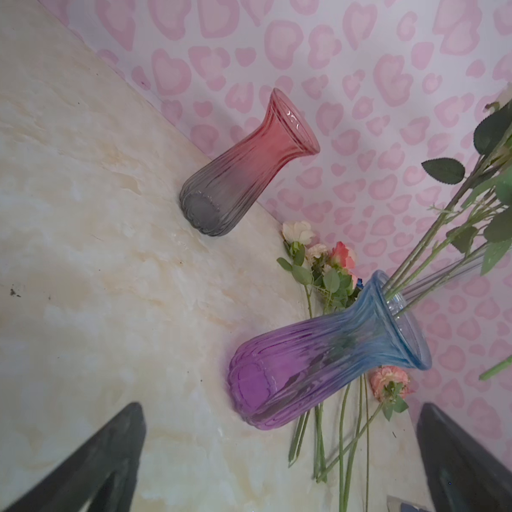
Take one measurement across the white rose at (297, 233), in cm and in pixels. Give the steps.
Physical span ≈ 7.3 cm
Edges: (283, 235), (313, 232)
Apparent span = √((313 - 283)² + (235 - 232)²) = 30 px
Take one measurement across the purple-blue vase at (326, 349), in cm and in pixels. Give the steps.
Physical span ≈ 22.8 cm
Edges: (229, 387), (412, 316)
Apparent span = √((412 - 229)² + (387 - 316)²) = 196 px
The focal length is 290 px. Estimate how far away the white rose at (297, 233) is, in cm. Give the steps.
Distance from the camera = focal length × physical span / apparent span = 290 × 7.3 / 30 = 70.6 cm
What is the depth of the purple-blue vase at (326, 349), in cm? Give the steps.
Distance from the camera = focal length × physical span / apparent span = 290 × 22.8 / 196 = 33.7 cm
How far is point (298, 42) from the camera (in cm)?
52.3
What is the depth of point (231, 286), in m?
0.463
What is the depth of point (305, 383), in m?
0.314
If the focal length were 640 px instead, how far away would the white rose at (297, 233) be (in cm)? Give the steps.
Distance from the camera = focal length × physical span / apparent span = 640 × 7.3 / 30 = 155.7 cm
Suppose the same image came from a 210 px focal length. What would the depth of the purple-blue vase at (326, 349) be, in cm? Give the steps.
Distance from the camera = focal length × physical span / apparent span = 210 × 22.8 / 196 = 24.4 cm
